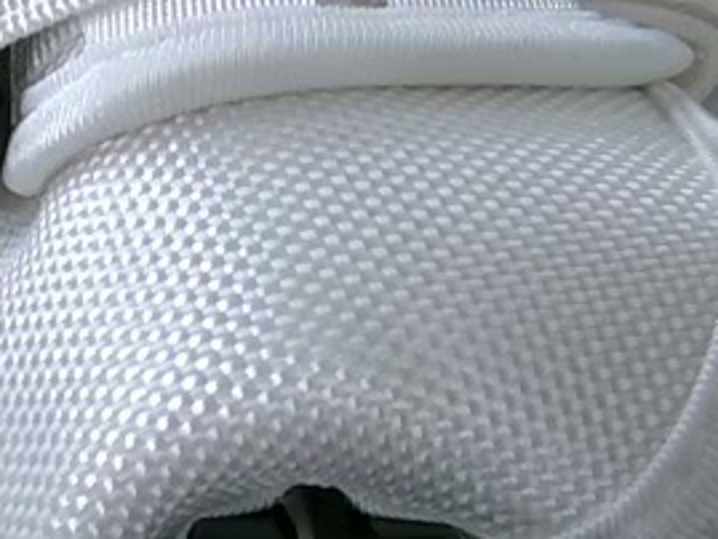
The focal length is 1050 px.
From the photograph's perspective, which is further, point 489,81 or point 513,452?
point 489,81

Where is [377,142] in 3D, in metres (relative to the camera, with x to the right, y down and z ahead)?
(0.001, -0.010, 0.091)

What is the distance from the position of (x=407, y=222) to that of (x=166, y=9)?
0.031m

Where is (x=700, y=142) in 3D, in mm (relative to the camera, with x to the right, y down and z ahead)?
(30, -11, 99)

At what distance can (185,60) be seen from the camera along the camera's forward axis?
0.298ft

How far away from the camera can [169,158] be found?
8.8 cm

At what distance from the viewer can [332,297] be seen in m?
0.078

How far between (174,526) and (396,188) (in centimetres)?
3.3

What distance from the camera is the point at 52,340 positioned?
84 millimetres

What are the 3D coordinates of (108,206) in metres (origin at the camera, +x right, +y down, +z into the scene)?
(-0.021, -0.005, 0.088)

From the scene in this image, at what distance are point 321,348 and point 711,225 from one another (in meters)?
0.036

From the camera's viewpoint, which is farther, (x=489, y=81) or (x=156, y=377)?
(x=489, y=81)

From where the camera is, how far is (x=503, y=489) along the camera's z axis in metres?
0.077

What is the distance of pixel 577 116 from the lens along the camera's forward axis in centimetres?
10.0

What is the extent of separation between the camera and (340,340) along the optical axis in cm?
7.6

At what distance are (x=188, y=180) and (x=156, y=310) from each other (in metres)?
0.013

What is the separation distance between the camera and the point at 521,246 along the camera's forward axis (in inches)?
3.37

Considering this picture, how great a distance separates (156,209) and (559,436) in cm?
3.6

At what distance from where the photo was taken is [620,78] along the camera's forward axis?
104 millimetres
